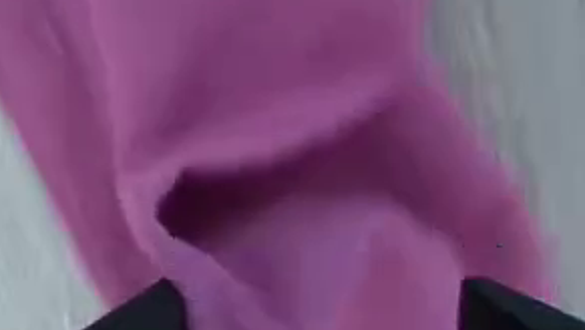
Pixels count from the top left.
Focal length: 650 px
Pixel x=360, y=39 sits 15.2 cm from the camera.
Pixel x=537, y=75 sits 15.4 cm from the camera.
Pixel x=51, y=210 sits 18.0 cm from the camera.
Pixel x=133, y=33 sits 15.4 cm from the camera.
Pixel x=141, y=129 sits 16.0 cm from the camera.
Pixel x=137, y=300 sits 9.2 cm from the camera.
